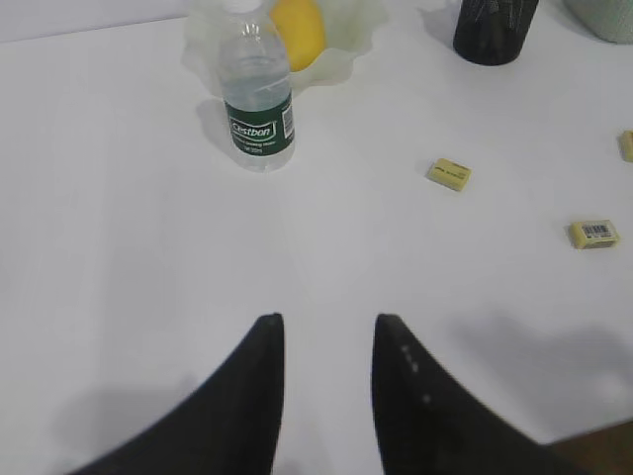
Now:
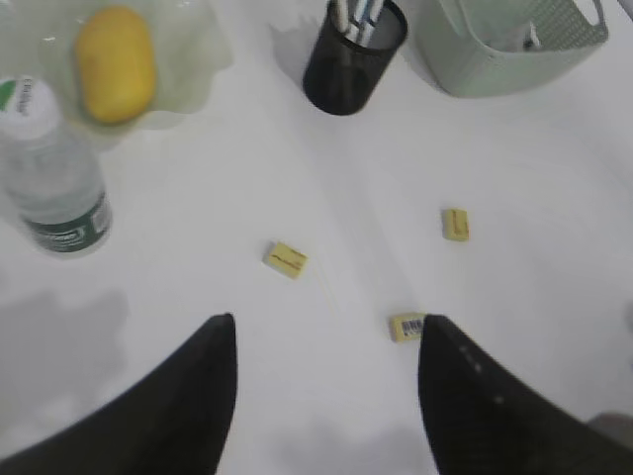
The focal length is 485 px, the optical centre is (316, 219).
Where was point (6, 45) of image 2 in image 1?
[215, 29]
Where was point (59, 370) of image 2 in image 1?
[252, 248]
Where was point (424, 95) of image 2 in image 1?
[581, 46]
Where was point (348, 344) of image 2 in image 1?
[522, 246]
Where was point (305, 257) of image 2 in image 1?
[468, 170]
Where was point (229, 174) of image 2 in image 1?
[390, 113]
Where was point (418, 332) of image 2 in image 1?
[605, 235]
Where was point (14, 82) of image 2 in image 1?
out of view
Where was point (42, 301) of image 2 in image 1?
[238, 199]
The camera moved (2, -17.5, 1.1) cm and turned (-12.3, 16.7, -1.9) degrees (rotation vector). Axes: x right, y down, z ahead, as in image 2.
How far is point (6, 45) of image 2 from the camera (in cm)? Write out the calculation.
Same point in image 1: (215, 29)
Lens distortion: small
With the camera's turn undone = (215, 29) rotated by (12.3, -16.7, 1.9) degrees = (38, -146)
Disparity in y = -146 - 45 = -191 px
Pixels from centre = -146 - 219 = -365 px
Depth = (focal length * move down - pixels from centre * move ahead) / disparity = (485 * (-17.5) - (-365) * 1.1) / (-191) = (-8487.5 - (-401.5)) / (-191) = -8086 / (-191) = 42.3 cm
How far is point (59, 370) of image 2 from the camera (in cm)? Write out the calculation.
Same point in image 1: (252, 248)
Lens distortion: small
With the camera's turn undone = (252, 248) rotated by (12.3, -16.7, 1.9) degrees = (96, 136)
Disparity in y = 136 - 370 = -234 px
Pixels from centre = 136 - 219 = -83 px
Depth = (focal length * move down - pixels from centre * move ahead) / disparity = (485 * (-17.5) - (-83) * 1.1) / (-234) = (-8487.5 - (-91.3)) / (-234) = -8396.2 / (-234) = 35.9 cm
